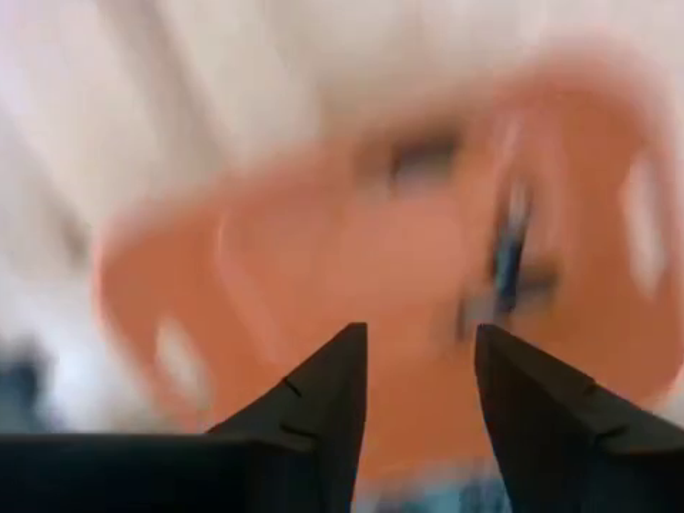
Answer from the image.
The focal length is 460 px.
| closer: the surface at (525, 402) or the surface at (382, 146) | the surface at (525, 402) |
| closer: the surface at (301, 79) or the orange tray located at (349, 271) | the surface at (301, 79) |
| lens-to-surface at (613, 178) distance | 8.3 inches |
| measured depth of the surface at (234, 52) | 8.2 inches |
| the surface at (495, 49) distance from viewpoint | 7.7 inches |
| the surface at (443, 141) camera distance | 8.4 inches |
| straight-line distance the orange tray located at (349, 271) to the surface at (443, 141) | 3.2 inches |
